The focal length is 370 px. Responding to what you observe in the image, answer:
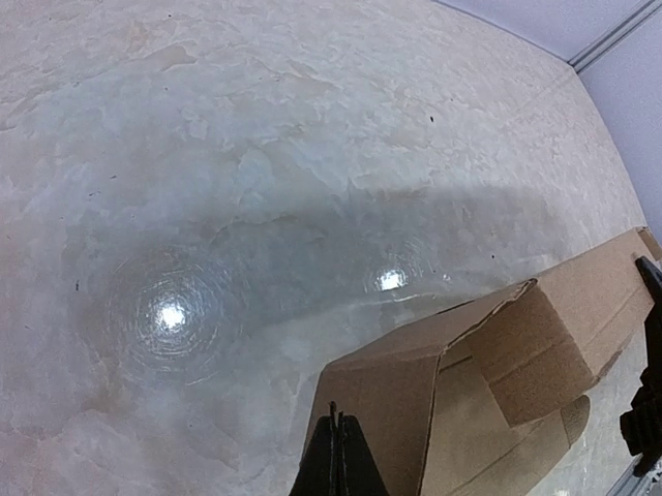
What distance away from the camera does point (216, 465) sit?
173 mm

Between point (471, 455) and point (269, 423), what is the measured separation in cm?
13.0

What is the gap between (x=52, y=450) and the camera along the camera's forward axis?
139mm

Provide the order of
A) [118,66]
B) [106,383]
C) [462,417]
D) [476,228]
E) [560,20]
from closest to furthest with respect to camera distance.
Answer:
[106,383] < [462,417] < [118,66] < [476,228] < [560,20]

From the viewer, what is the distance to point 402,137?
30.7 centimetres

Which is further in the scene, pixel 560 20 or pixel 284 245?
pixel 560 20

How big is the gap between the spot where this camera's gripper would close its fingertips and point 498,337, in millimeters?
86

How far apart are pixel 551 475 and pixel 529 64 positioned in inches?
23.23

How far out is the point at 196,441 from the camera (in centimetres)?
17.4

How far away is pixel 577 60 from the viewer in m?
0.644

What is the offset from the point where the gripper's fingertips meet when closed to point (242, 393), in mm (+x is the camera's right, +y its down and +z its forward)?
(-52, 32, 99)

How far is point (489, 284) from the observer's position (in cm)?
29.1

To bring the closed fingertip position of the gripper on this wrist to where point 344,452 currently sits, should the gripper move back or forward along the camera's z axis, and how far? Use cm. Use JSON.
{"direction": "back", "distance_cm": 2.2}

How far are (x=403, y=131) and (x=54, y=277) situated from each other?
292 millimetres

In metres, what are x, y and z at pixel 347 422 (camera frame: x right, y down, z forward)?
(0.004, 0.044, 0.086)

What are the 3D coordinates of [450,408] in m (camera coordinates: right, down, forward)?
(0.073, 0.099, 0.203)

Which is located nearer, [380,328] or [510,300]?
[510,300]

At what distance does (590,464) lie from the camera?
27.8cm

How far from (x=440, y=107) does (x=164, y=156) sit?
0.267 metres

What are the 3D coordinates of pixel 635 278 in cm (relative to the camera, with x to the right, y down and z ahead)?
(18.1, 1.8, 16.5)

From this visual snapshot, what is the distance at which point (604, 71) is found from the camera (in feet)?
1.990

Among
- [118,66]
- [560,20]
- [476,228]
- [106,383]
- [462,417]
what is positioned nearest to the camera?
[106,383]

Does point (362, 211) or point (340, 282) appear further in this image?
point (362, 211)

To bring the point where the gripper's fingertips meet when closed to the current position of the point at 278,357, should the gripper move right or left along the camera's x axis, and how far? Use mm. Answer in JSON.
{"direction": "left", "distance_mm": 33}

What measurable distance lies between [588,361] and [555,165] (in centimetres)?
38.7

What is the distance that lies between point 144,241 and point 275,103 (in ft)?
0.477

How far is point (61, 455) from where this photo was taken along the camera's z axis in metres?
0.140
